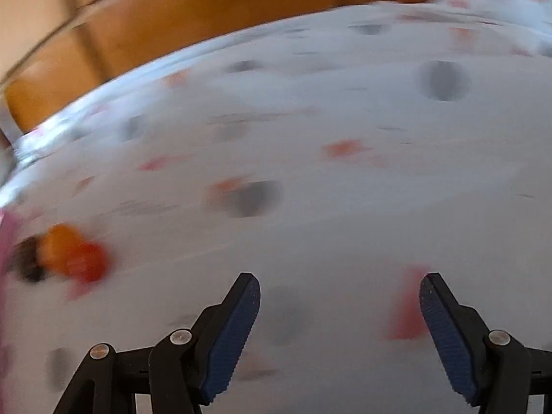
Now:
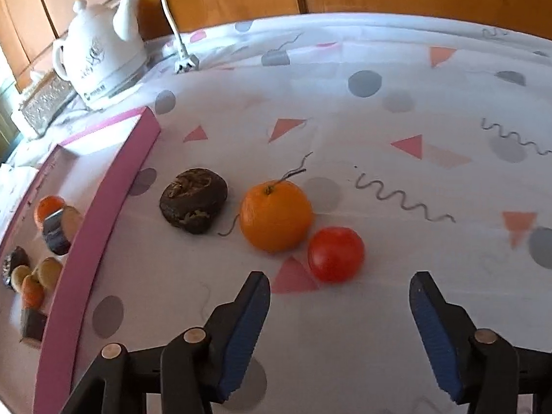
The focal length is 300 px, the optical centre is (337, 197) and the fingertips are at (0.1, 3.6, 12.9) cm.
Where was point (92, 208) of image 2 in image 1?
out of view
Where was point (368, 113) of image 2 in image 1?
[131, 152]
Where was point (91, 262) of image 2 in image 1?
out of view
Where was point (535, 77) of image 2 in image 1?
[264, 55]
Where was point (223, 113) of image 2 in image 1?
[48, 190]
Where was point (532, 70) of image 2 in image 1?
[260, 51]
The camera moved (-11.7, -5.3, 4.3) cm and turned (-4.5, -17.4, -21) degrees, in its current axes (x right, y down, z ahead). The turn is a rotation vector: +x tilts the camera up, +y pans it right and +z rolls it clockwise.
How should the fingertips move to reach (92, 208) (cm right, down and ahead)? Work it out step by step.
In image 1: out of view, so can't triangulate
Depth by eye ≈ 16.3 cm
Right of the camera ≈ -17.8 cm
Down from the camera ≈ 0.8 cm
From the fingertips = (right, down, depth) − fingertips = (-17.8, 0.8, 16.3) − (0.1, 3.6, 12.9) = (-17.9, -2.8, 3.4) cm
Would closing now pinch that exact spot? no
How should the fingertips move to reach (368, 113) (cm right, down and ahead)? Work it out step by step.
In image 1: (131, 152)
Lens distortion: too large to triangulate
Depth by eye ≈ 23.9 cm
Right of the camera ≈ 2.5 cm
Down from the camera ≈ -6.9 cm
From the fingertips = (right, down, depth) − fingertips = (2.5, -6.9, 23.9) − (0.1, 3.6, 12.9) = (2.4, -10.5, 11.0) cm
Would closing now pinch that exact spot? no
